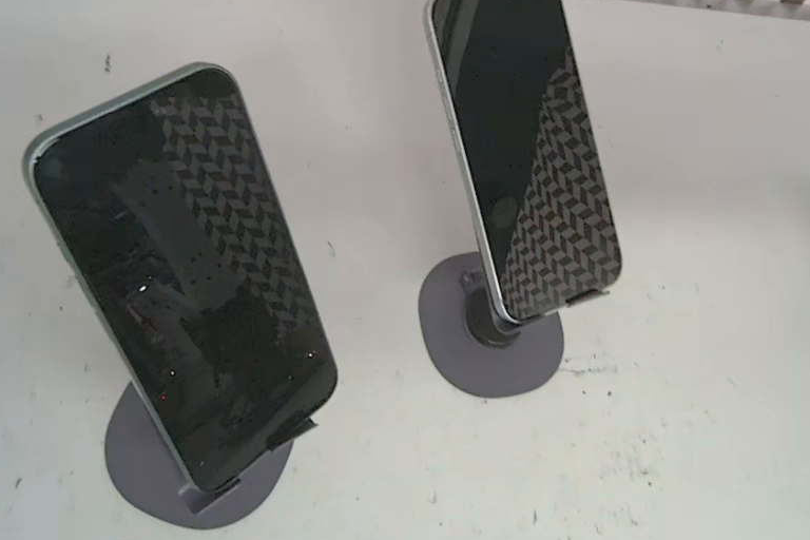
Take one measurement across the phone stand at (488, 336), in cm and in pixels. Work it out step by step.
Actual size ~ 8.4 cm
Opposite edges: (422, 286), (546, 381)
Apparent size = sqrt((546 - 422)**2 + (381 - 286)**2) = 156 px
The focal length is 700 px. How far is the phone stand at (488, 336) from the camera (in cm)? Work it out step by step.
Distance = focal length * actual size / apparent size = 700 * 8.4 / 156 = 37.7 cm
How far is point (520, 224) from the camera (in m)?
0.333
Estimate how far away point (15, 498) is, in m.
0.309
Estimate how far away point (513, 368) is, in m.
0.393
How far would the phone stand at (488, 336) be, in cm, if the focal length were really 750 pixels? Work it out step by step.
Distance = focal length * actual size / apparent size = 750 * 8.4 / 156 = 40.4 cm
